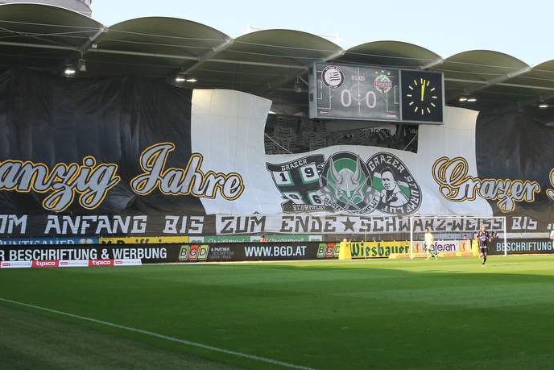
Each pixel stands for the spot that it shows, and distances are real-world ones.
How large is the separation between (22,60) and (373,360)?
39.3 metres

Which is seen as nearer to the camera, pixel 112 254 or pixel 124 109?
pixel 112 254

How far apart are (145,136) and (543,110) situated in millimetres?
34029

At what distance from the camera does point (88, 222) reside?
134ft

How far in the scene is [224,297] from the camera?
53.9 ft

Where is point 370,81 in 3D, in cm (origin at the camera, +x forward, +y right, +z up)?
(4541, 565, 626)

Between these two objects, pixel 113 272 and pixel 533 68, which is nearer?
pixel 113 272

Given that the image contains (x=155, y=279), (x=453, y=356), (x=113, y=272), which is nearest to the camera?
(x=453, y=356)

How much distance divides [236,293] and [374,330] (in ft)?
22.9

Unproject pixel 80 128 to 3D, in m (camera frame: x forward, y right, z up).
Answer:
(43.50, -11.33, 3.25)

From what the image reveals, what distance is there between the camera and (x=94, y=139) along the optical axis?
43.6 meters

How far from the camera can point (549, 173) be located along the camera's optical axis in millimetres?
54954

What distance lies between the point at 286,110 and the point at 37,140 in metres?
18.8

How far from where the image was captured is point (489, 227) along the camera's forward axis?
162 feet

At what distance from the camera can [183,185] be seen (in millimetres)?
44796

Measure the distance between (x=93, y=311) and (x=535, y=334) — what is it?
774 cm

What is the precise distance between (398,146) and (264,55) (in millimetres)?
14401

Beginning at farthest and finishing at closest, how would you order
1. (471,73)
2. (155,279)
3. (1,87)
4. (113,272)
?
1. (471,73)
2. (1,87)
3. (113,272)
4. (155,279)

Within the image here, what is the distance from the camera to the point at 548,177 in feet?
180

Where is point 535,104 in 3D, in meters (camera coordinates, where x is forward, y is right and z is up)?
(56.47, 19.64, 6.10)

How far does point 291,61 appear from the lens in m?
45.4

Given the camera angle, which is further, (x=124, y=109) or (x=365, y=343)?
(x=124, y=109)

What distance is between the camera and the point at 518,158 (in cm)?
5379
